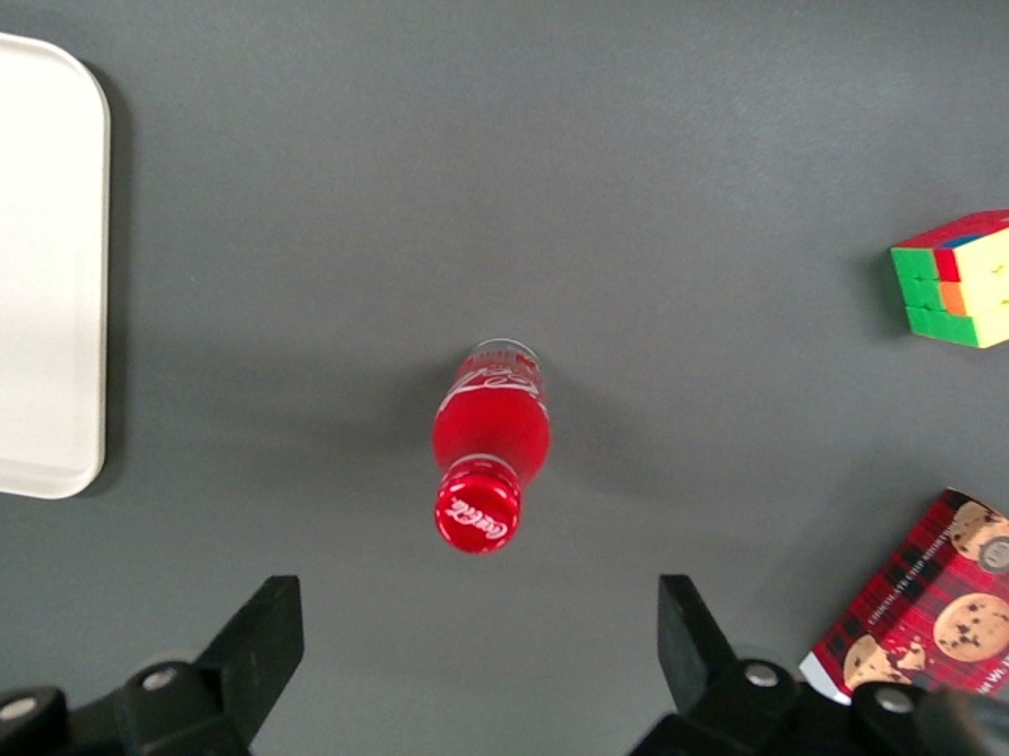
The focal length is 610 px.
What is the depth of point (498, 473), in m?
0.204
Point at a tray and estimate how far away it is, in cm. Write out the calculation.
Location: (54, 122)
Opposite edges: (54, 46), (54, 498)
Size in pixels = 498 - 46 = 452 px
True size ≈ 26.6 cm
Distance = focal length · true size / size in pixels = 610 · 26.6 / 452 = 35.9 cm
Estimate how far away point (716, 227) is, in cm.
35.4
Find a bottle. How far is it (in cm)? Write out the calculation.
Location: (492, 421)
Opposite edges: (432, 446), (547, 446)
Size in pixels = 547 - 432 = 115 px
True size ≈ 4.9 cm
Distance = focal length · true size / size in pixels = 610 · 4.9 / 115 = 26.0 cm
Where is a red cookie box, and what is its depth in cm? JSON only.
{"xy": [926, 622], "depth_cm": 36.9}
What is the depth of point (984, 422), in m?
0.382
